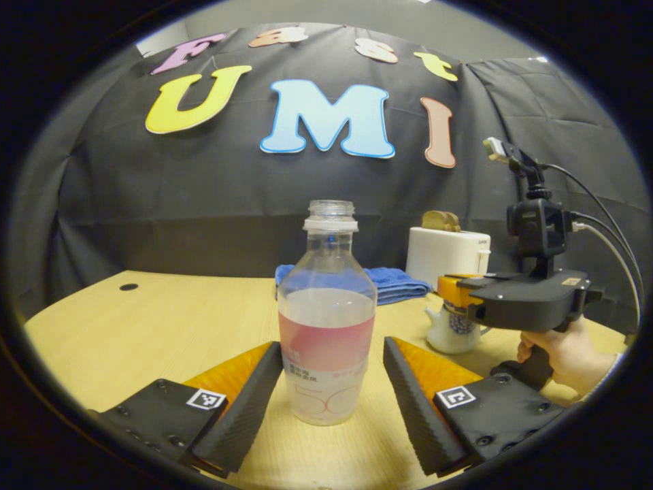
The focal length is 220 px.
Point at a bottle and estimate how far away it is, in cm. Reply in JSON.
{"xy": [328, 293], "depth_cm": 11.2}
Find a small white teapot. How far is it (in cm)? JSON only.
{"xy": [455, 332], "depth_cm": 22.1}
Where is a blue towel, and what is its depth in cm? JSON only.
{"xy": [398, 288], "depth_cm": 41.5}
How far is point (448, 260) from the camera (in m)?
0.426
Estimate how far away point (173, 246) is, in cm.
49.8
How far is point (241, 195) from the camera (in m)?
0.503
